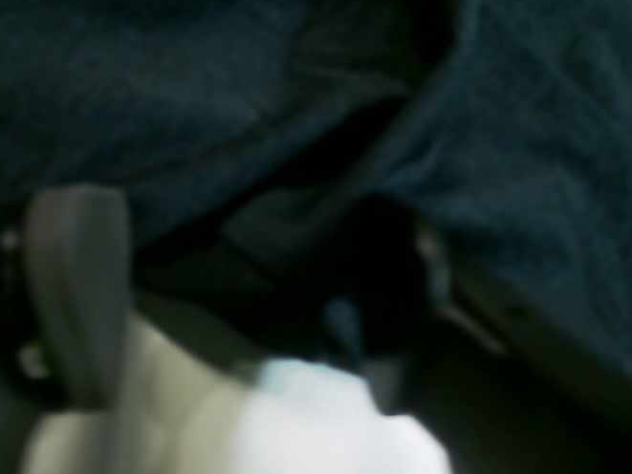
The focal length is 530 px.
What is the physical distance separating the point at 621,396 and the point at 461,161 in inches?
3.43

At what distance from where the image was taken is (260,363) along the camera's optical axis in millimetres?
112

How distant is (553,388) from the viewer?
0.066 m

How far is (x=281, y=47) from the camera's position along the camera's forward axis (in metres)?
0.141

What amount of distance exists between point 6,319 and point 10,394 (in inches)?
0.47

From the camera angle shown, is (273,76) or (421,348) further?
(273,76)

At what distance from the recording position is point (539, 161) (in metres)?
0.157

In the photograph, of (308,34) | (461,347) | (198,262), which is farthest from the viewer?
(308,34)

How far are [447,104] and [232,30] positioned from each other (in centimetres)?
5.8

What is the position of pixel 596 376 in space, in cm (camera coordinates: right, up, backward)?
(3.4, -1.7, -6.8)

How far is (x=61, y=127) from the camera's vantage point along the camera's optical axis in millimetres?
106

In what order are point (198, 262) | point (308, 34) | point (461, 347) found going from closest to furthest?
point (461, 347) < point (198, 262) < point (308, 34)

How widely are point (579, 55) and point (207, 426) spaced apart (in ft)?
0.487

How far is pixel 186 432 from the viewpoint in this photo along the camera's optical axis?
0.110 meters

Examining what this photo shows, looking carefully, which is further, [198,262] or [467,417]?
[198,262]

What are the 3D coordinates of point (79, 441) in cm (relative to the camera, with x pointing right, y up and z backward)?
(-4.7, -4.1, -9.6)

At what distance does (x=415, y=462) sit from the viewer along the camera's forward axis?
5.06 inches

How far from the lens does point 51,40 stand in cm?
12.3

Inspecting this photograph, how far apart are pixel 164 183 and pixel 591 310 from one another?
0.385 feet

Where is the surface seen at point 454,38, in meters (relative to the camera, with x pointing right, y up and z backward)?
(0.035, 0.051, -0.147)

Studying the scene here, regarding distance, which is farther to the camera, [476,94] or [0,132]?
[476,94]

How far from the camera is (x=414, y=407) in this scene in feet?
0.302
